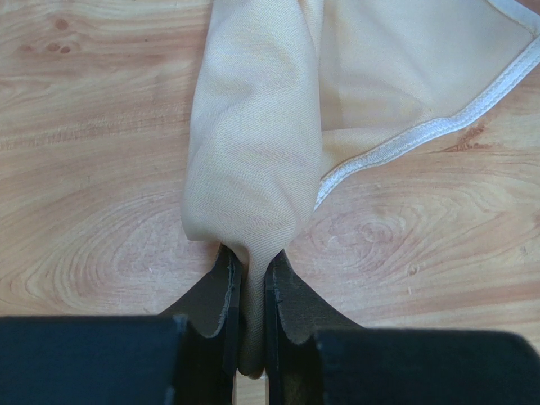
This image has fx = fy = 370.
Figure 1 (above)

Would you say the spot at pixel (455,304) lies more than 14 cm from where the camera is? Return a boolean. True
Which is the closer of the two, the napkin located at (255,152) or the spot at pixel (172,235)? napkin located at (255,152)
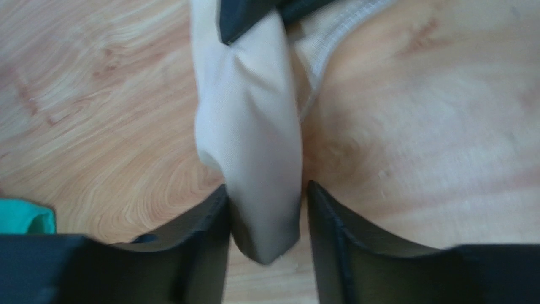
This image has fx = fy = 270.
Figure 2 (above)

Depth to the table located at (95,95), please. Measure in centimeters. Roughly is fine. 20
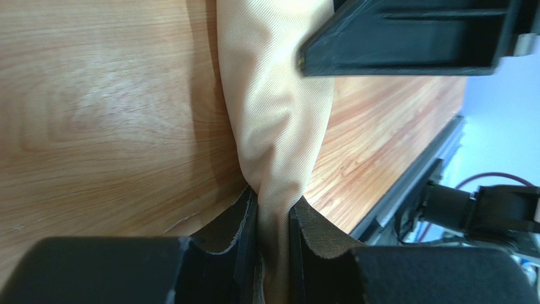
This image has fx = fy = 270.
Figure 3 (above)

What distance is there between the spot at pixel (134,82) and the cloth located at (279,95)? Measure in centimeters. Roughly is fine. 6
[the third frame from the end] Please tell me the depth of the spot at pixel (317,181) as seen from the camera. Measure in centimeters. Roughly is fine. 14
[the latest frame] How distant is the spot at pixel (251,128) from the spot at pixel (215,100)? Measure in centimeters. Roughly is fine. 2
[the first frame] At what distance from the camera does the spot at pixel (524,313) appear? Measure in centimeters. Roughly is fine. 18
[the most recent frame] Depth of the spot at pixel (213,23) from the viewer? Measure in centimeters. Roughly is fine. 11
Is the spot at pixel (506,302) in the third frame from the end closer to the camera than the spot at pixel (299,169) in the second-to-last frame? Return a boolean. False
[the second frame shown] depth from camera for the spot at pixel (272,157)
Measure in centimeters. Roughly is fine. 12
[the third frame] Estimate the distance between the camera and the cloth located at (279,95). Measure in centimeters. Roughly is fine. 12
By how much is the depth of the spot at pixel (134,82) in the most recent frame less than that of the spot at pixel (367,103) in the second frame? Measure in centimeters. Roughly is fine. 4
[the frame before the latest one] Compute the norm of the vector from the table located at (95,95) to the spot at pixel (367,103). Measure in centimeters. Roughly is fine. 19
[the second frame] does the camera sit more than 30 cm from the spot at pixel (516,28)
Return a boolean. False
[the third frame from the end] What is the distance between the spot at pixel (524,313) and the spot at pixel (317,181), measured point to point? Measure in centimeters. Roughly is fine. 13
